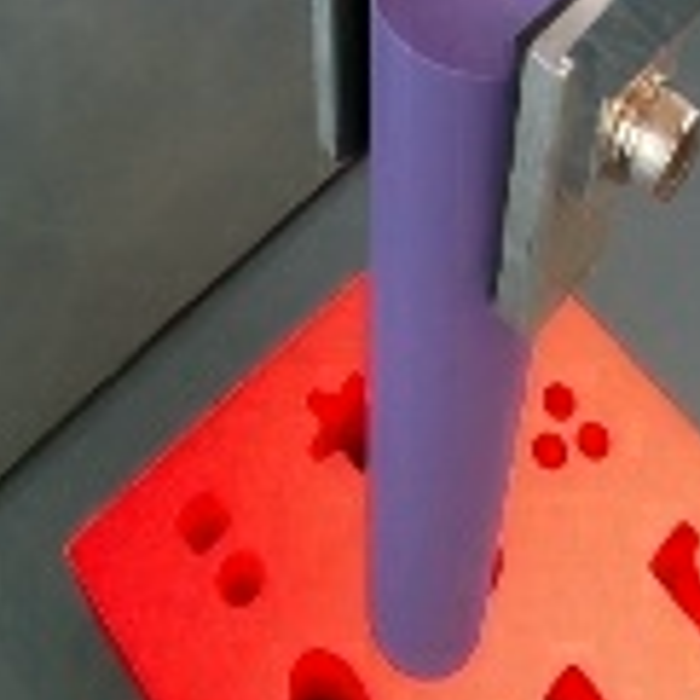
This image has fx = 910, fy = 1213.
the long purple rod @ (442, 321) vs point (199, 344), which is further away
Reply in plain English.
Of the long purple rod @ (442, 321) and point (199, 344), the camera is farther from point (199, 344).

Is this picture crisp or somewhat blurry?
Somewhat blurry

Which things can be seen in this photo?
A purple cylinder, a red board with shaped holes, metal gripper parts with a screw, and a dark grey surface and panel.

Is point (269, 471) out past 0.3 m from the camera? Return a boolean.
True

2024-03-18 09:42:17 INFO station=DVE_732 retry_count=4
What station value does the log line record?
DVE_732

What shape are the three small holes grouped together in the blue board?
Those three small holes are round, but the board is red, not blue.

